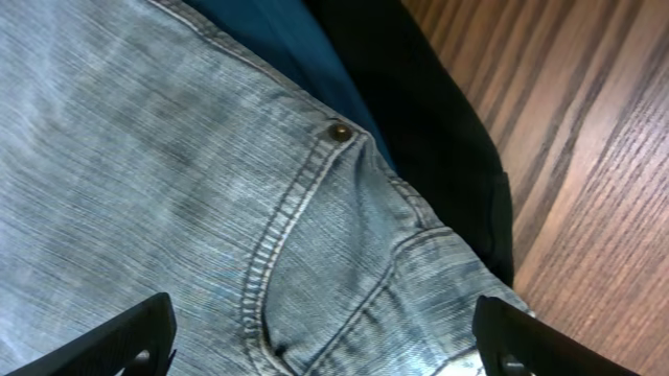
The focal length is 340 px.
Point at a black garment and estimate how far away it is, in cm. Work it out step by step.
Pixel: (444, 156)
Edge pixels: (390, 152), (472, 107)
Apparent size = sqrt((472 - 390)^2 + (152 - 107)^2) = 94 px
Actual size ≈ 4.1 cm
Distance = focal length * actual size / apparent size = 340 * 4.1 / 94 = 14.8 cm
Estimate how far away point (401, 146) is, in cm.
15.1
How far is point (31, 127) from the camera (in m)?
0.148
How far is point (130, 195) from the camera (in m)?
0.144
